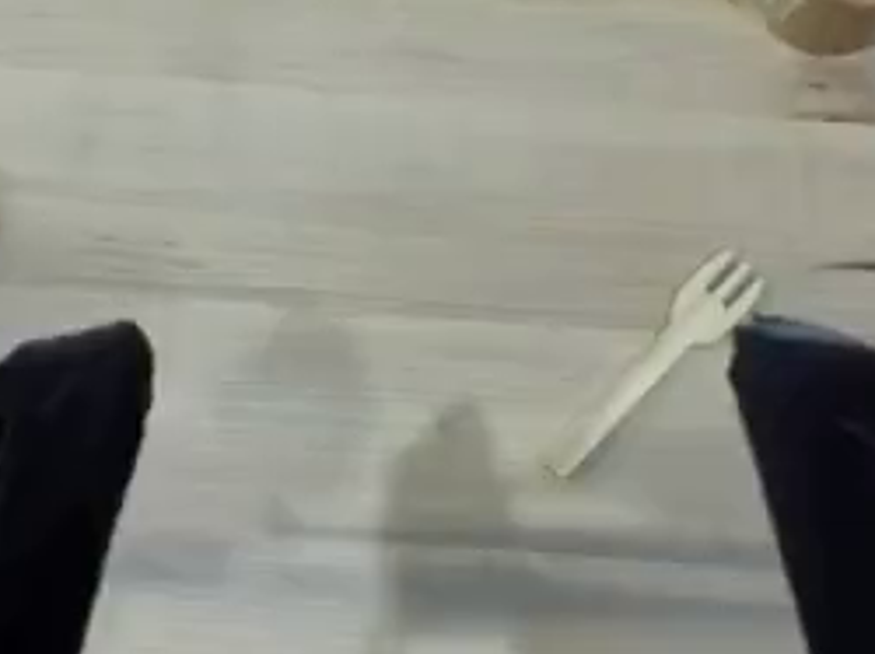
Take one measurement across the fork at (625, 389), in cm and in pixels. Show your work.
Real size ~ 11.3 cm
Opposite edges: (548, 467), (749, 267)
Size in the image = sqrt((749 - 548)**2 + (467 - 267)**2) = 284 px
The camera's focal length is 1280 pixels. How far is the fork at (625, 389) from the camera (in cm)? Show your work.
Depth = focal length * real size / size in the image = 1280 * 11.3 / 284 = 50.9 cm
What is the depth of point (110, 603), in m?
0.50
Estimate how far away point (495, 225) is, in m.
0.52
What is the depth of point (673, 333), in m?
0.50
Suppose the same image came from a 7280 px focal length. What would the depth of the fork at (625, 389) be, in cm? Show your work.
Depth = focal length * real size / size in the image = 7280 * 11.3 / 284 = 289.7 cm
